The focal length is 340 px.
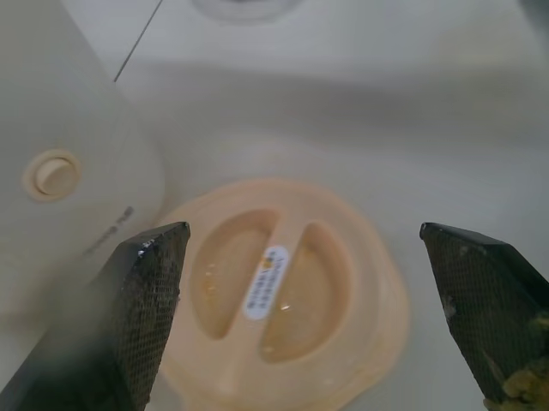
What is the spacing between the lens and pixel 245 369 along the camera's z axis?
14.4cm

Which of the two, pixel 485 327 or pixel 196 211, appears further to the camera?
pixel 196 211

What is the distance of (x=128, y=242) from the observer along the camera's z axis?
74mm

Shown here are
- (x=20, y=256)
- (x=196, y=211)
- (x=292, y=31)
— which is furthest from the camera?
(x=292, y=31)

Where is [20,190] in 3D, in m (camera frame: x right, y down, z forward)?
(-0.096, -0.006, 0.127)

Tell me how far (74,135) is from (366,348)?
0.155 m

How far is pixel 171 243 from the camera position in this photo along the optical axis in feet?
0.280

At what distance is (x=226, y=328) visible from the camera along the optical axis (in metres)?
0.157

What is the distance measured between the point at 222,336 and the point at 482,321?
4.43 inches

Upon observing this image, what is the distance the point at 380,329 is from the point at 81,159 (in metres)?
0.153

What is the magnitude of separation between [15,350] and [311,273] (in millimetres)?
157

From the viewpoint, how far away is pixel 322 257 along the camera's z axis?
18.2 cm

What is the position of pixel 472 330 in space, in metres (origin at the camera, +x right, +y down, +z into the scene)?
(0.044, 0.027, 0.074)

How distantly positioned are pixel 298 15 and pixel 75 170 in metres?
0.296

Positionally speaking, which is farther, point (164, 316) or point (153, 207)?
point (153, 207)

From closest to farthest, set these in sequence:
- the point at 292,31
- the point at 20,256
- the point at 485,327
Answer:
1. the point at 485,327
2. the point at 20,256
3. the point at 292,31

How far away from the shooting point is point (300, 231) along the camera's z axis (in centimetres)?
18.1

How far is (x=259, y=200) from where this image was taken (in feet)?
0.635

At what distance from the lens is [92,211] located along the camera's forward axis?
15.6cm

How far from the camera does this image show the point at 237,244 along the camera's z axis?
0.186m

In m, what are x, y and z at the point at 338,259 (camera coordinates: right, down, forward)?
(0.034, 0.027, 0.178)

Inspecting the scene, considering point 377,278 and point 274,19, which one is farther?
point 274,19

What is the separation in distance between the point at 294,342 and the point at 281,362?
0.041ft
